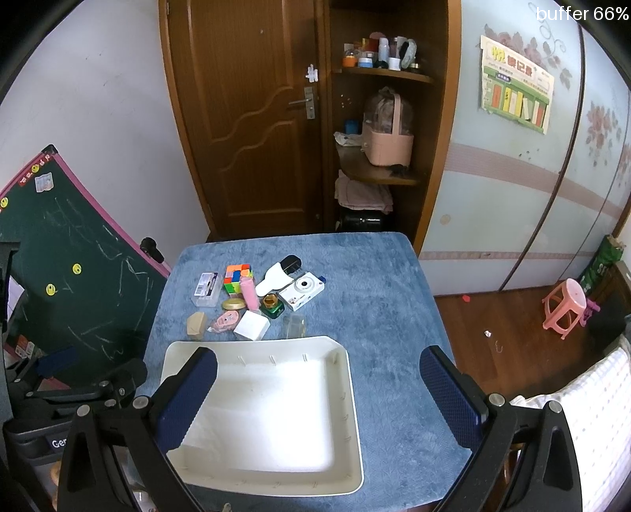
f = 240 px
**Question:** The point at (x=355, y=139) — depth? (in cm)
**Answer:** 104.5 centimeters

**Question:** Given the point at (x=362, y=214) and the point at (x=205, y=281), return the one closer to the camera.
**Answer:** The point at (x=205, y=281)

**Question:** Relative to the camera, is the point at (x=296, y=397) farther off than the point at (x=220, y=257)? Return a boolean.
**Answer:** False

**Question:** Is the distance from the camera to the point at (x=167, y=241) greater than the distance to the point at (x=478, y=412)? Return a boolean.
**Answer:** True

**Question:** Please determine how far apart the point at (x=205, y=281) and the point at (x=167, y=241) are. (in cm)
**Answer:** 85.9 centimeters

